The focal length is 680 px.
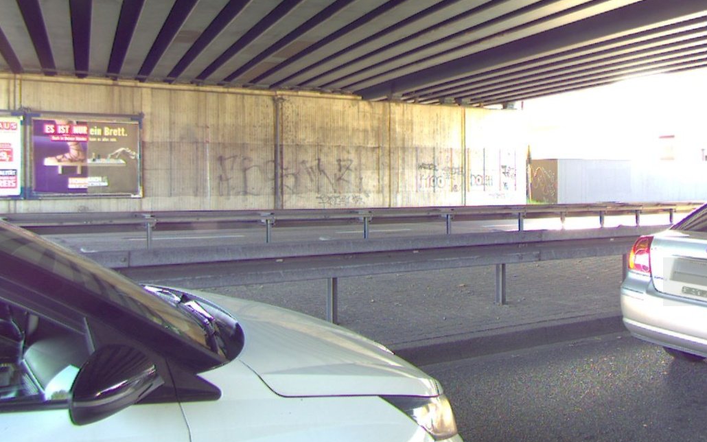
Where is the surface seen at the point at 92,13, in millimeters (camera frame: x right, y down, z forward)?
(-6194, -4731, 15762)

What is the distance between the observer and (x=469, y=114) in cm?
3254

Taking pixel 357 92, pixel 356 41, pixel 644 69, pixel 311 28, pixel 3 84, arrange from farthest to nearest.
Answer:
1. pixel 357 92
2. pixel 644 69
3. pixel 3 84
4. pixel 356 41
5. pixel 311 28

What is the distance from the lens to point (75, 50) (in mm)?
24047

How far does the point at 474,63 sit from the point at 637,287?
20383mm

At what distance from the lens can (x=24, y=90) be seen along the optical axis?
2269cm

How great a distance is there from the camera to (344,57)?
24.1 meters

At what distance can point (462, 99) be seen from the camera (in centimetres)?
3250

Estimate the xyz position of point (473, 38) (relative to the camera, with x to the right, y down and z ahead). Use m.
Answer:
(3.46, -5.06, 19.17)

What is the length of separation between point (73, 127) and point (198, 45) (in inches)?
252

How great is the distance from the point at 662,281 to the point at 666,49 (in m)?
18.9

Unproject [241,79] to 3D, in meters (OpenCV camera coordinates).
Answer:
(-4.53, -5.54, 27.16)

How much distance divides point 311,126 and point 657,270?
2419 cm

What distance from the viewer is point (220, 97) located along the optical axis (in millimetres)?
26163

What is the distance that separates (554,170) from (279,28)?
75.7ft

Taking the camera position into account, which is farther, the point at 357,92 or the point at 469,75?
the point at 357,92

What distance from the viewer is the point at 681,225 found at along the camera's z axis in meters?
4.82

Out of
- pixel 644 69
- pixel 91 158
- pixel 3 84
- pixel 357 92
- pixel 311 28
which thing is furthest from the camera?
pixel 357 92

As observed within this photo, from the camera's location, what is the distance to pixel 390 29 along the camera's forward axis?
17936 mm

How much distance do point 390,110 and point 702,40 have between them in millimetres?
13532

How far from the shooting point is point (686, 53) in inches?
854

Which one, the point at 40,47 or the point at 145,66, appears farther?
the point at 145,66
